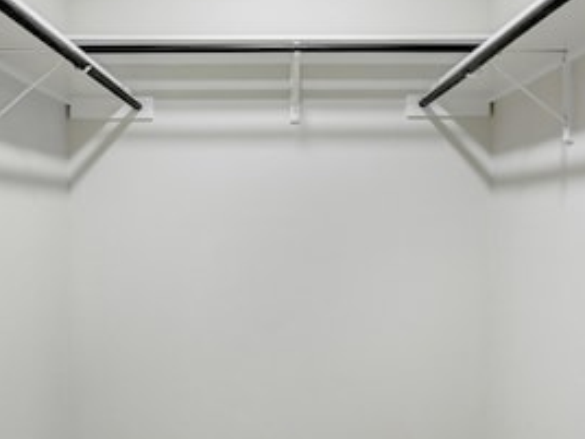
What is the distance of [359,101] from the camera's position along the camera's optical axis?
2.82 metres

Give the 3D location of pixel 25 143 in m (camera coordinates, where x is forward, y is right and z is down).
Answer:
(2.31, -0.93, -0.27)

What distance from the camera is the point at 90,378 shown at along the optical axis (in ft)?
9.18

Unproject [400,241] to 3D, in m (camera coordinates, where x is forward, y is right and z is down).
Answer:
(2.85, 0.45, 0.09)

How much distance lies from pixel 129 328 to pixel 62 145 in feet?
2.65

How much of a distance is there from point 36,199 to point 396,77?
1504 mm

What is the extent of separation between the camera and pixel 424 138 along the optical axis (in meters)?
2.85

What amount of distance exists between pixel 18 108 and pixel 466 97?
5.65ft

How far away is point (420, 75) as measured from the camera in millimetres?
2809

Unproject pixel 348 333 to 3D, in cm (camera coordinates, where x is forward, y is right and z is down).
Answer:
(285, 23, 48)

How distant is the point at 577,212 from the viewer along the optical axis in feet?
6.95

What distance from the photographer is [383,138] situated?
2837mm

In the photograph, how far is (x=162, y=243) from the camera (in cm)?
280

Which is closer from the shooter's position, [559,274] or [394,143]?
[559,274]

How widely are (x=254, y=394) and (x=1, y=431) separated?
1.07 meters

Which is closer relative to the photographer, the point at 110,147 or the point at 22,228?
the point at 22,228

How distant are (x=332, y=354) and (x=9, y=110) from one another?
159 centimetres

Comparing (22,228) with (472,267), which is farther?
(472,267)

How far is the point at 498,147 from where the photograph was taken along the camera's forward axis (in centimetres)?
279

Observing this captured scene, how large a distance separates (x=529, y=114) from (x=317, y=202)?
2.89 feet

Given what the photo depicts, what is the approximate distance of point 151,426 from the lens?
2808 millimetres
